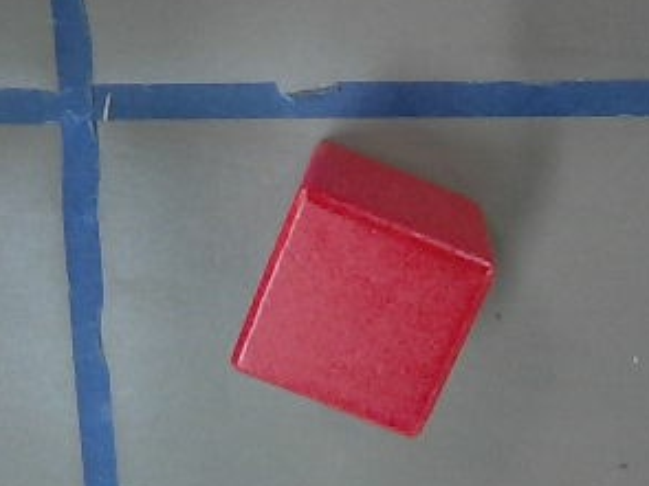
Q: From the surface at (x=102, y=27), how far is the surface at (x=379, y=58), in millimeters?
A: 74
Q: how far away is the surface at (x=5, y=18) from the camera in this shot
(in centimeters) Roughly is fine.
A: 27
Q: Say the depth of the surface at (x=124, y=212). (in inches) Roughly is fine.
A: 11
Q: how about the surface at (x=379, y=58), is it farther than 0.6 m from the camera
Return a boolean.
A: false
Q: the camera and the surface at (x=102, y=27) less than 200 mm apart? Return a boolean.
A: false
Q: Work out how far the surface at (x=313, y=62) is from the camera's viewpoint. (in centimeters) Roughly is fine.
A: 27
